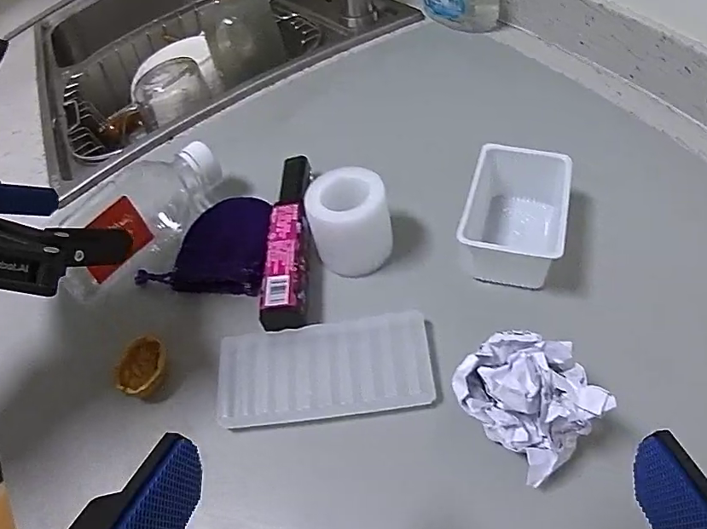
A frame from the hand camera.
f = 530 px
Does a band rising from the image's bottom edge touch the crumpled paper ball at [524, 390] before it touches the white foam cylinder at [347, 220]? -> yes
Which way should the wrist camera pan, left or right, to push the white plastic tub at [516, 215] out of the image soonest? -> left
